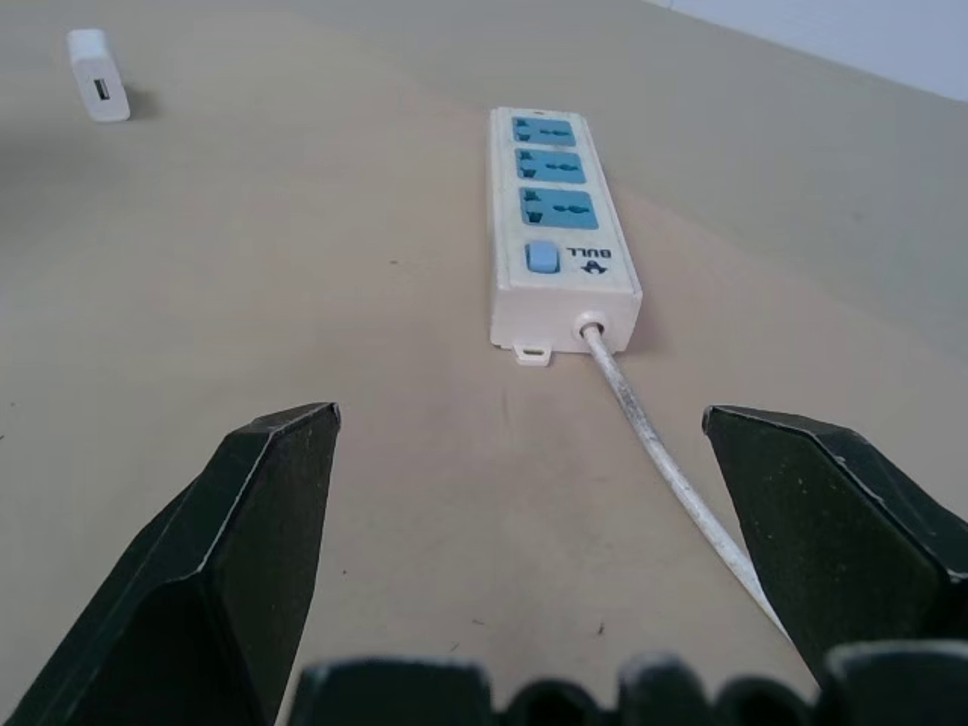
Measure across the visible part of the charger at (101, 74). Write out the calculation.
Real span ≈ 2.4 cm
Edge pixels: (78, 83), (117, 69)
Span in pixels = √((117 - 78)² + (83 - 69)²) = 41 px
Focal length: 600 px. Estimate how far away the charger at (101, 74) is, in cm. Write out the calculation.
Distance from the camera = focal length · real span / span in pixels = 600 · 2.4 / 41 = 35.1 cm
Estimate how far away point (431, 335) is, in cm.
25.6
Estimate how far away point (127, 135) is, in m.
0.354
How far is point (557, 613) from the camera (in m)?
0.177
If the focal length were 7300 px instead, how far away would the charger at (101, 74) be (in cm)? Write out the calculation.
Distance from the camera = focal length · real span / span in pixels = 7300 · 2.4 / 41 = 427.3 cm
